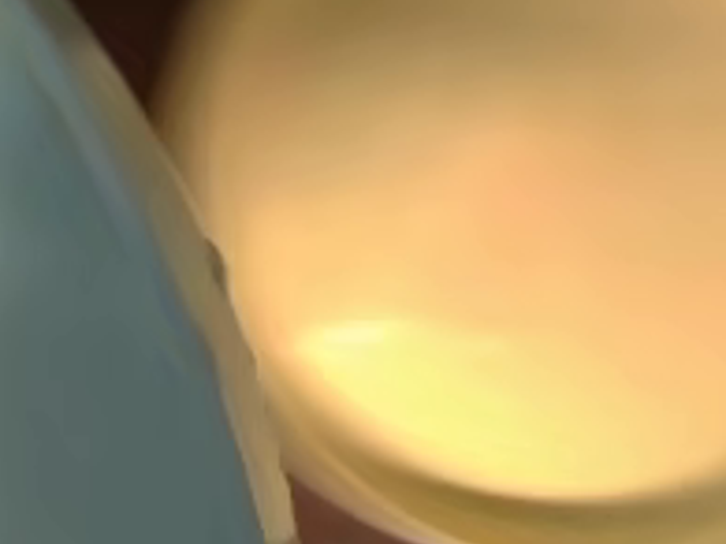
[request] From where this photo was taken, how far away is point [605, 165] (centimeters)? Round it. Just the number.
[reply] 31
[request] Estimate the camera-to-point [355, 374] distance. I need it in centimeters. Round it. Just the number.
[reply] 31
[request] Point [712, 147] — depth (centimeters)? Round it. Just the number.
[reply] 31
